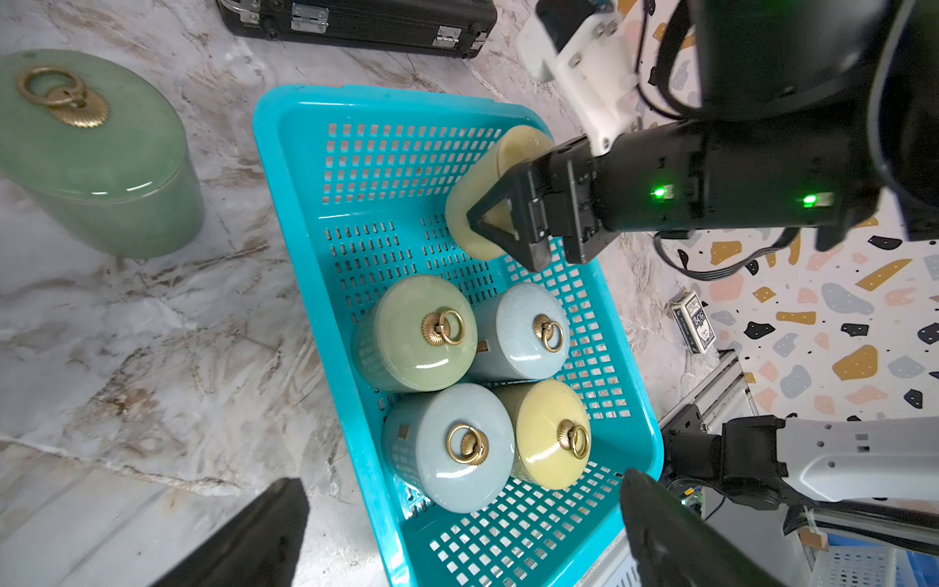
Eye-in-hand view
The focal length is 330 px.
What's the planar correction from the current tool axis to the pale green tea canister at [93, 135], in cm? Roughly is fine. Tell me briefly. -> It's 18 centimetres to the left and 8 centimetres up.
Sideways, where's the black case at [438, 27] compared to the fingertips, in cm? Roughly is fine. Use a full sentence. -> In the left-right direction, the black case at [438, 27] is displaced from the claw by 3 centimetres to the left.
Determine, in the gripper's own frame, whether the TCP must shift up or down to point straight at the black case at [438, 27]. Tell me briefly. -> Move the gripper up.
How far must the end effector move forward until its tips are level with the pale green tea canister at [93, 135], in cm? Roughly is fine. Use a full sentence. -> Moving straight along its axis, the tool tip reaches the level of the pale green tea canister at [93, 135] after 12 centimetres.
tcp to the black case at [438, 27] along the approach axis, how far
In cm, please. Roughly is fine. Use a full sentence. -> Projected onto the approach axis, the distance from the fingertips to the black case at [438, 27] comes to 41 centimetres.
